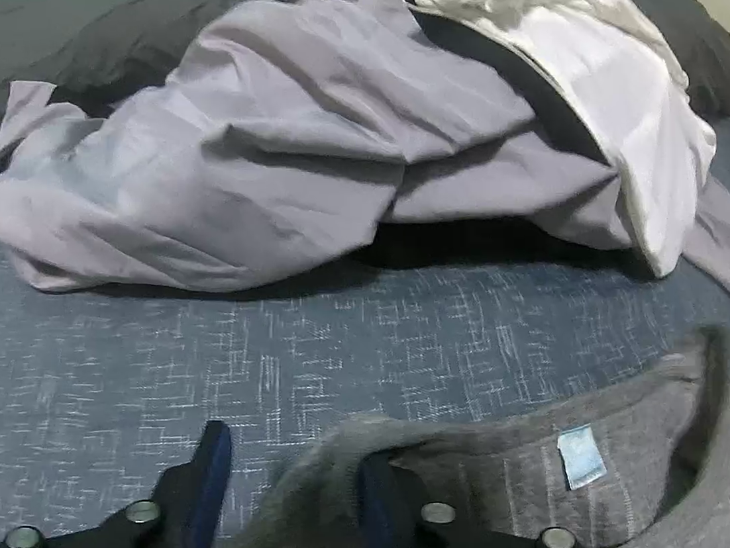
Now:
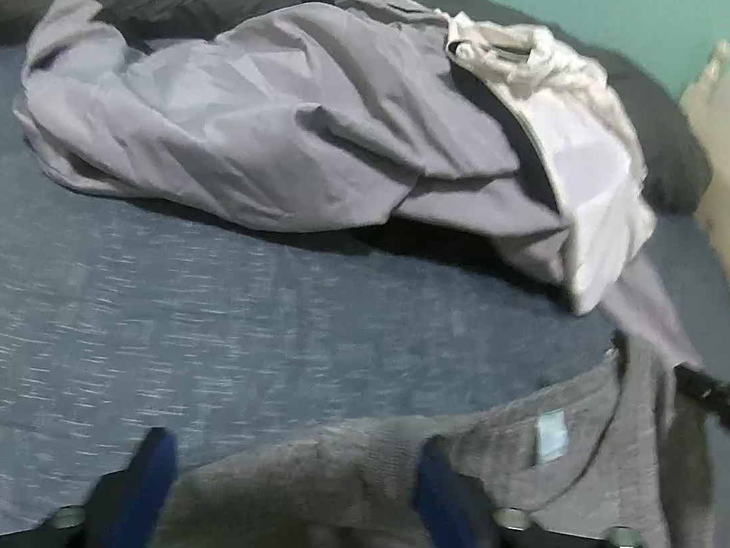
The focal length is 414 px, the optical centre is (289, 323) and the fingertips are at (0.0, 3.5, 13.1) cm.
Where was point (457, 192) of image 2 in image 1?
[461, 171]
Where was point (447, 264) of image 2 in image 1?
[482, 264]
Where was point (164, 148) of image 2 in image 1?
[88, 231]
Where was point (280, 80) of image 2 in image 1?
[214, 106]
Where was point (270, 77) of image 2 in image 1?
[204, 106]
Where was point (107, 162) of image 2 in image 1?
[52, 259]
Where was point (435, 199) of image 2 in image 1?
[435, 189]
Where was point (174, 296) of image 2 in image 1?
[140, 395]
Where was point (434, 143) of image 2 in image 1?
[409, 118]
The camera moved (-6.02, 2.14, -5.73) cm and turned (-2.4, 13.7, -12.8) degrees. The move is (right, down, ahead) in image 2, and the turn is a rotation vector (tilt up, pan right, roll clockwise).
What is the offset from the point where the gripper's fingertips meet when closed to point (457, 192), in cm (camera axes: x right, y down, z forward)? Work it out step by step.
In image 1: (461, 171)
Lens distortion: large, but it has little effect on this depth
With the camera's turn undone = (461, 171) rotated by (2.4, -13.7, 12.8) degrees = (384, 192)
Shift in x = 384 - 457 = -73 px
Pixels from centre = 384 - 289 = 95 px
Depth = (focal length × move right - pixels from centre × move ahead) / shift = (414 × (-6.02) - 95 × (-5.73)) / (-73) = (-2492.28 - (-544.35)) / (-73) = -1947.93 / (-73) = 26.7 cm
Right of the camera ≈ 11.9 cm
Down from the camera ≈ -9.3 cm
From the fingertips = (right, down, depth) - fingertips = (11.9, -9.3, 26.7) - (0.0, 3.5, 13.1) = (11.9, -12.8, 13.6) cm
Between the fingers? no
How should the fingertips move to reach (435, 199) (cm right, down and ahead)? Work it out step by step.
In image 1: (435, 189)
Lens distortion: large, but it has little effect on this depth
With the camera's turn undone = (435, 189) rotated by (2.4, -13.7, 12.8) degrees = (359, 202)
Shift in x = 359 - 435 = -76 px
Pixels from centre = 359 - 289 = 70 px
Depth = (focal length × move right - pixels from centre × move ahead) / shift = (414 × (-6.02) - 70 × (-5.73)) / (-76) = (-2492.28 - (-401.1)) / (-76) = -2091.18 / (-76) = 27.5 cm
Right of the camera ≈ 10.5 cm
Down from the camera ≈ -8.9 cm
From the fingertips = (right, down, depth) - fingertips = (10.5, -8.9, 27.5) - (0.0, 3.5, 13.1) = (10.5, -12.4, 14.4) cm
Between the fingers? no
